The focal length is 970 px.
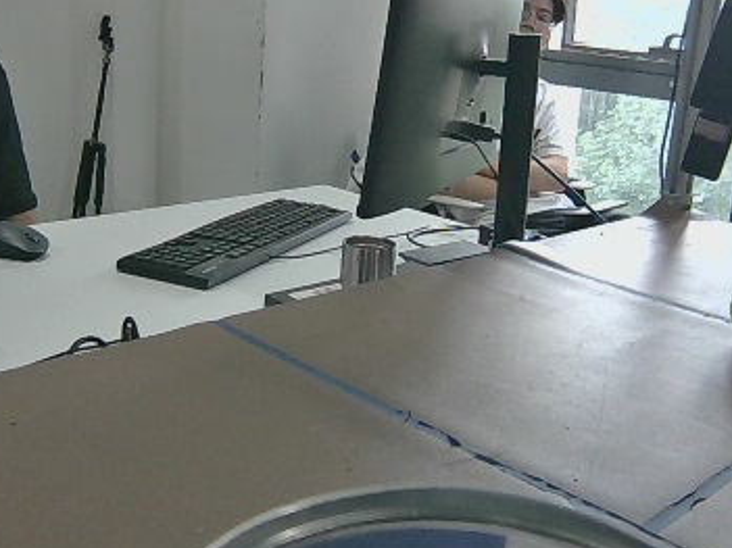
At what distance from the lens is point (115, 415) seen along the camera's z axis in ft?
2.112

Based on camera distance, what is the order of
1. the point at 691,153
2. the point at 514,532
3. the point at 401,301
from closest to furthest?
the point at 514,532
the point at 691,153
the point at 401,301

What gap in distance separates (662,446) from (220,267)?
68.1 centimetres

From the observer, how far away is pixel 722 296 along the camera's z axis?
39.73 inches

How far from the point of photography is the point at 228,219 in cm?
143.3

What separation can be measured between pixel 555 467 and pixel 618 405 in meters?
0.121

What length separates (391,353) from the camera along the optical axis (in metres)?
0.787

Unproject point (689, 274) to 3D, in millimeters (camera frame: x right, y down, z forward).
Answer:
(355, 0, 1079)

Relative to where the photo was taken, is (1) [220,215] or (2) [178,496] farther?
(1) [220,215]

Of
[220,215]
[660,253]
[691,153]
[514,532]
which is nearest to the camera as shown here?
[514,532]

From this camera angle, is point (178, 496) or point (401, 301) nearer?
point (178, 496)

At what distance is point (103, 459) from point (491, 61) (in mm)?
826

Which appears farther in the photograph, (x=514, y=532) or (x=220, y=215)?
(x=220, y=215)

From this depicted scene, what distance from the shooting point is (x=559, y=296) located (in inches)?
38.17

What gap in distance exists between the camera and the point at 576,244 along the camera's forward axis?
1166 mm

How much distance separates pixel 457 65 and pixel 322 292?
0.367 meters

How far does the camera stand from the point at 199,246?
129.4 centimetres

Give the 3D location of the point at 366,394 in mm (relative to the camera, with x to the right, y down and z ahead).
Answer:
(0, 88, 708)

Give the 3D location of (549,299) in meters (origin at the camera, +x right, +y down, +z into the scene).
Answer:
(0.180, 0.024, 0.959)

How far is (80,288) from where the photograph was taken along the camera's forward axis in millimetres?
1151

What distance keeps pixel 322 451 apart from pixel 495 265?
19.31 inches

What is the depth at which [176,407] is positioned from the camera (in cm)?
66.1

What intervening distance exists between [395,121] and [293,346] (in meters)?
0.379
